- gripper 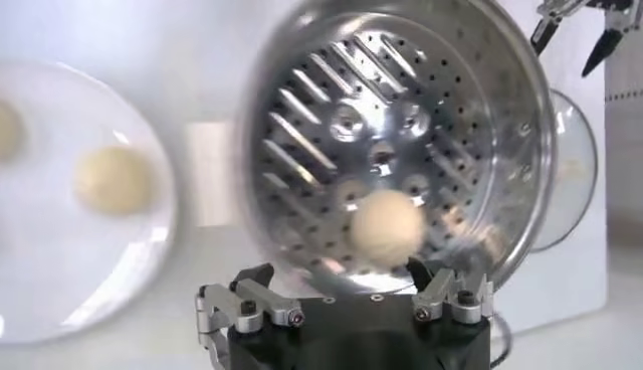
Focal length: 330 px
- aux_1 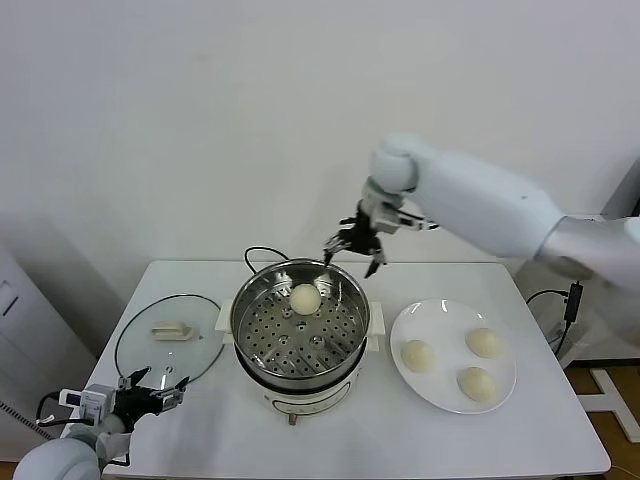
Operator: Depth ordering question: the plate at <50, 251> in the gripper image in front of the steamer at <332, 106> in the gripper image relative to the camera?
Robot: No
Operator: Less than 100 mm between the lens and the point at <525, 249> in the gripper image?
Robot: No
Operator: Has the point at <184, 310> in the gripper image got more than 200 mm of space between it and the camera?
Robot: Yes
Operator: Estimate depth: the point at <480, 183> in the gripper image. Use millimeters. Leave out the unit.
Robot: 375
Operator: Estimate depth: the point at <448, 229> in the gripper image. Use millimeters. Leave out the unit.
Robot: 369
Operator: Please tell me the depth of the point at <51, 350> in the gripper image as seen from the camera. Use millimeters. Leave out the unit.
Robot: 410
